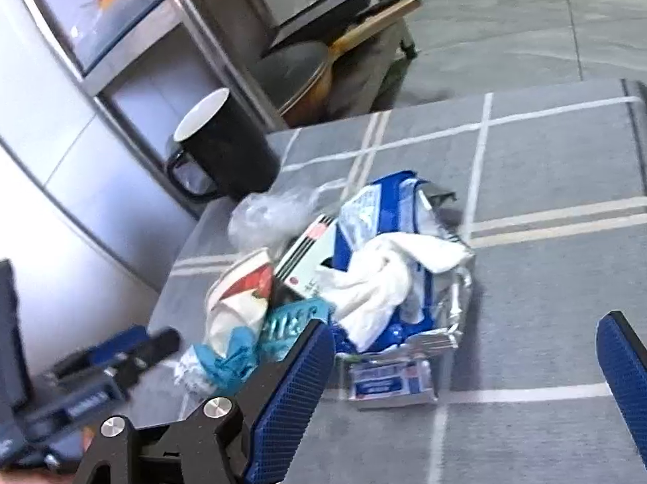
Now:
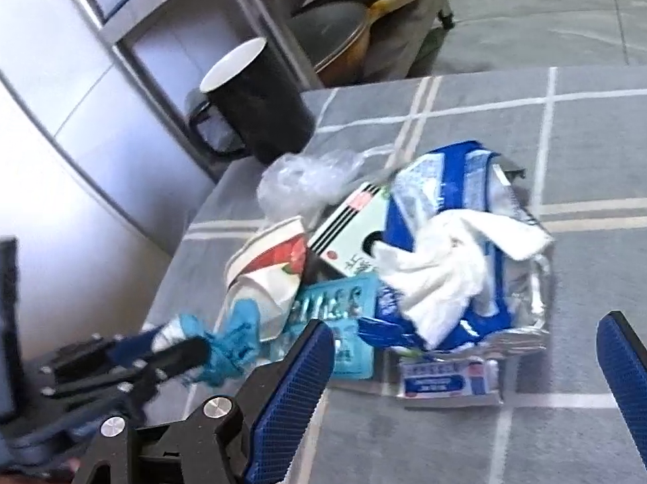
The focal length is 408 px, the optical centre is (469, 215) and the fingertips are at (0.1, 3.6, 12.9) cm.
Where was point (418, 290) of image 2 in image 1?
[349, 303]
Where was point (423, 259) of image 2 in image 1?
[355, 277]
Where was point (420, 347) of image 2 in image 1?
[355, 351]
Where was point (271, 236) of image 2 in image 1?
[242, 267]
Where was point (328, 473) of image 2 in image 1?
[297, 471]
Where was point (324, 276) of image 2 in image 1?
[289, 299]
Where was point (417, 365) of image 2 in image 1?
[364, 371]
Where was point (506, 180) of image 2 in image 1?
[429, 204]
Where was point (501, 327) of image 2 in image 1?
[421, 330]
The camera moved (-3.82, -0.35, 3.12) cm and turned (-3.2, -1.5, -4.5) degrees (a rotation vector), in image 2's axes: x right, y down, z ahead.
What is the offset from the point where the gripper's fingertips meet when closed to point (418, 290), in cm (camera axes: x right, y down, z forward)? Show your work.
Same point in image 1: (349, 303)
Lens distortion: too large to triangulate
Estimated depth ≈ 17.8 cm
Right of the camera = (x - centre x) * depth / focal length = (418 - 469) * 17.8 / 408 = -2.2 cm
Down from the camera = (y - centre y) * depth / focal length = (290 - 215) * 17.8 / 408 = 3.3 cm
Offset = (right, down, depth) - fingertips = (-2.2, 3.3, 17.8) - (0.1, 3.6, 12.9) = (-2.3, -0.3, 4.9) cm
Is that point where the fingertips would close? no
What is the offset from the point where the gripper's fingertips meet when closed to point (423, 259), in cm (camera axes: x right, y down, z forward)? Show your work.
Same point in image 1: (355, 277)
Lens distortion: too large to triangulate
Estimated depth ≈ 19.3 cm
Right of the camera = (x - centre x) * depth / focal length = (423 - 469) * 19.3 / 408 = -2.2 cm
Down from the camera = (y - centre y) * depth / focal length = (259 - 215) * 19.3 / 408 = 2.1 cm
Offset = (right, down, depth) - fingertips = (-2.2, 2.1, 19.3) - (0.1, 3.6, 12.9) = (-2.3, -1.5, 6.4) cm
Is that point where the fingertips would close? no
